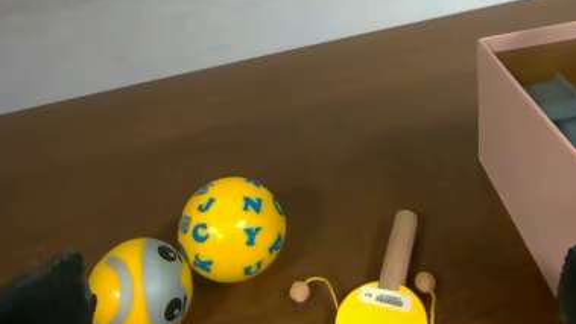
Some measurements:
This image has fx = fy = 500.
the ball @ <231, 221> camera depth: 281 mm
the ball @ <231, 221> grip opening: 61 mm
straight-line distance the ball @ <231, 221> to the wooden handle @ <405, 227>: 109 mm
